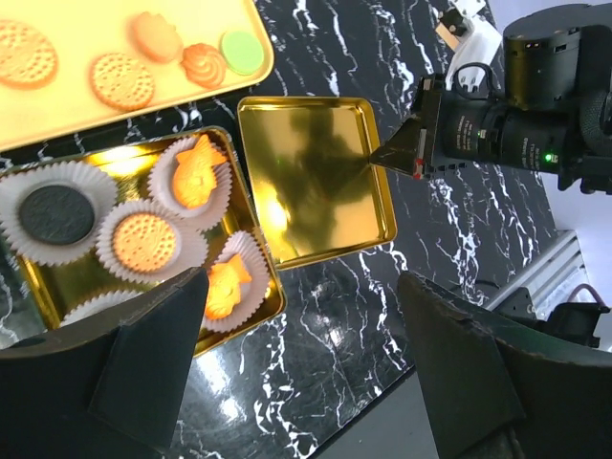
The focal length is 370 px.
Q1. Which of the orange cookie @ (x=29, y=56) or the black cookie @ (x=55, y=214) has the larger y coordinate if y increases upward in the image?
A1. the orange cookie

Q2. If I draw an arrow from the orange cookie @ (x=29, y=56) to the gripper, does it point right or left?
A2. right

